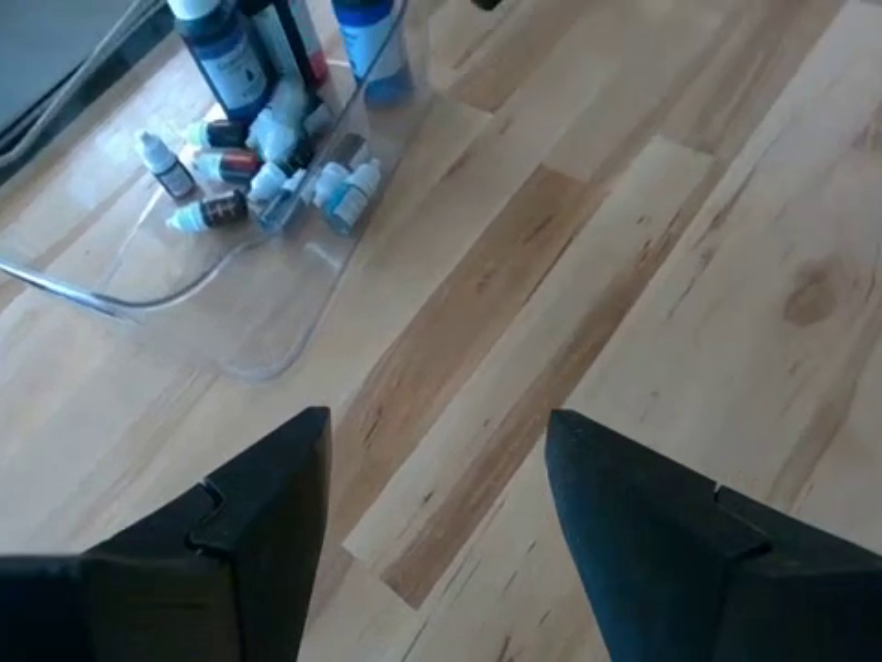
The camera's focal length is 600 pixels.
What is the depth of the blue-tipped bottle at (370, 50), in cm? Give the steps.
Actual size ~ 3.3 cm
Opposite edges: (349, 56), (404, 41)
Apparent size = sqrt((404 - 349)**2 + (56 - 41)**2) = 57 px
Depth = focal length * actual size / apparent size = 600 * 3.3 / 57 = 34.7 cm
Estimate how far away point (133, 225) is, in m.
0.39
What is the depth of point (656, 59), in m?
0.36
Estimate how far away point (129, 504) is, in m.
0.30
